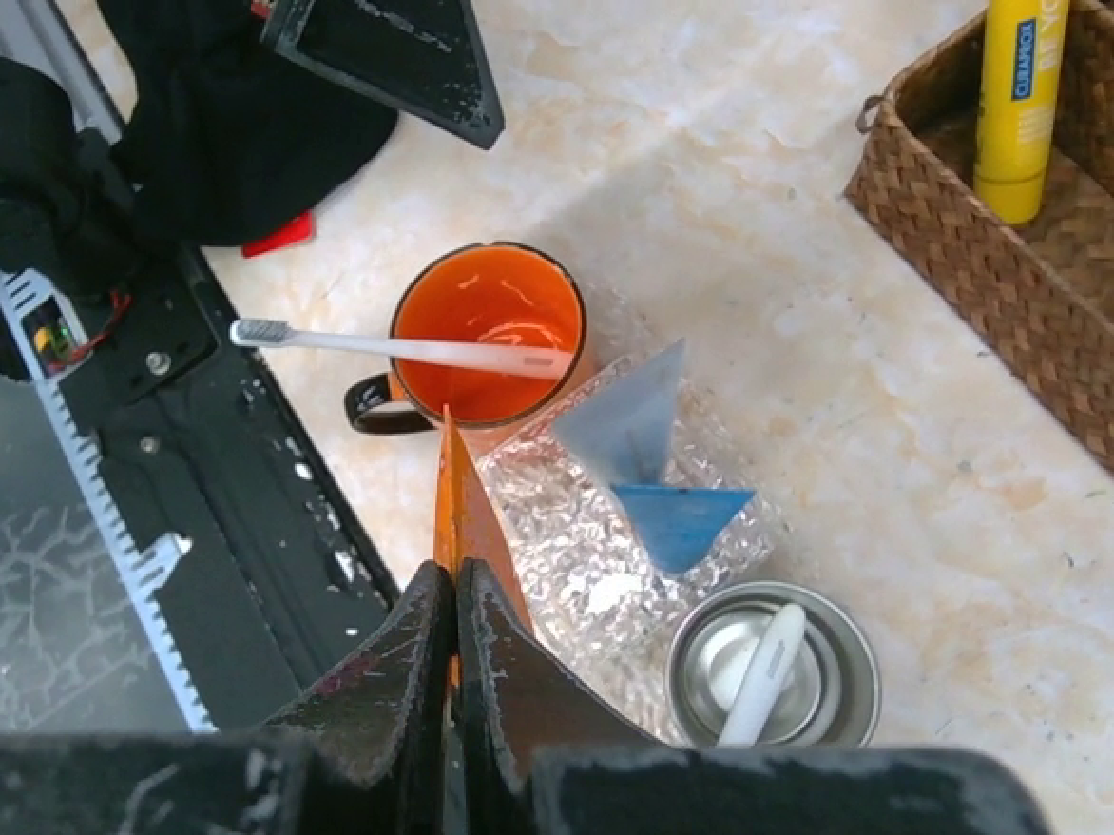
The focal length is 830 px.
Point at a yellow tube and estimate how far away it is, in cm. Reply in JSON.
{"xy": [1025, 162], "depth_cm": 37.1}
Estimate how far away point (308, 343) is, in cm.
34.5
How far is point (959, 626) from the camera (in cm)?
37.5
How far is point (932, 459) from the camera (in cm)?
39.3
